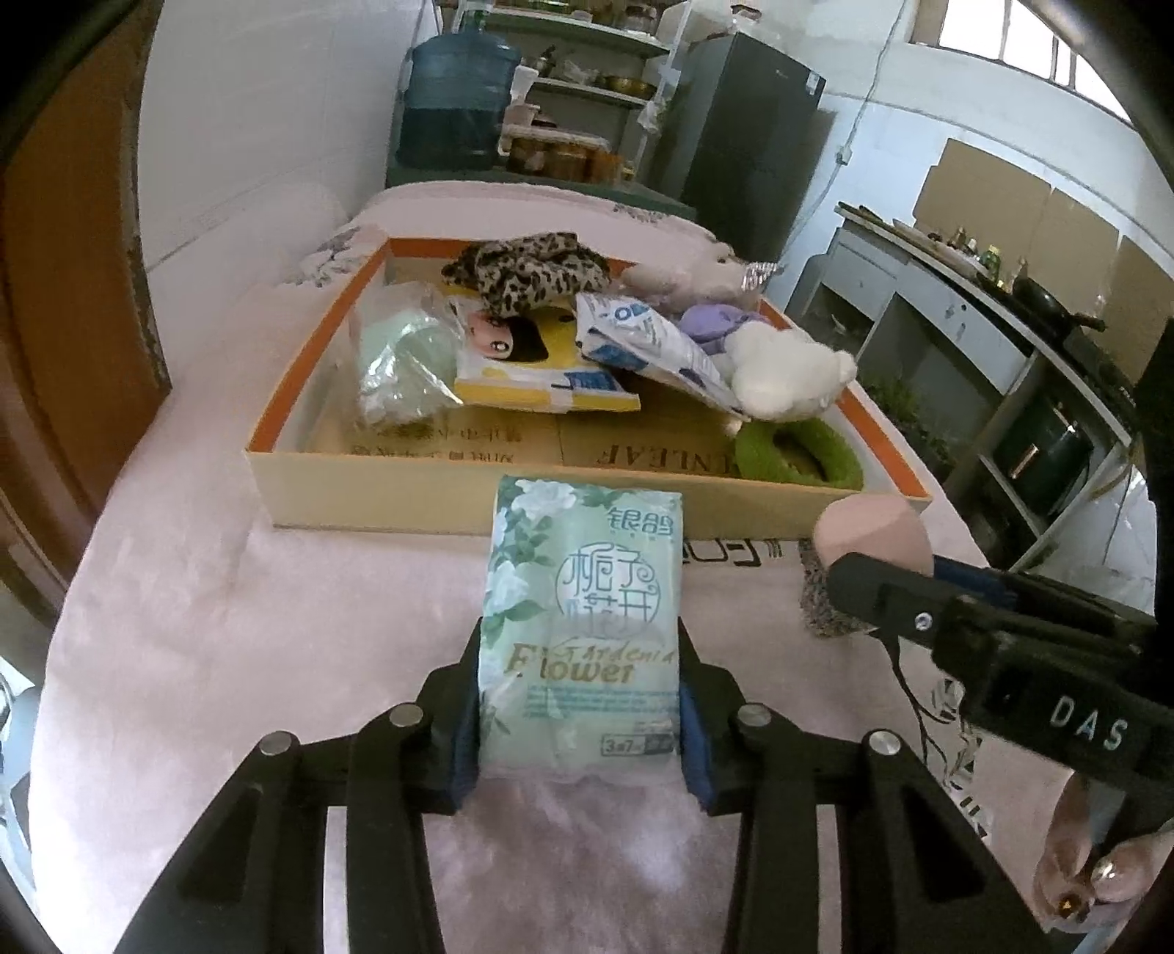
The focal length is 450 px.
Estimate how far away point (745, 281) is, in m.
0.215
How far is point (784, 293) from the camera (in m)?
2.115
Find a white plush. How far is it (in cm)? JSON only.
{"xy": [784, 376], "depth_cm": 17.2}
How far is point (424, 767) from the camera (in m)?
0.065
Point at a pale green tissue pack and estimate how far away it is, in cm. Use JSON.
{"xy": [577, 664], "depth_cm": 9.0}
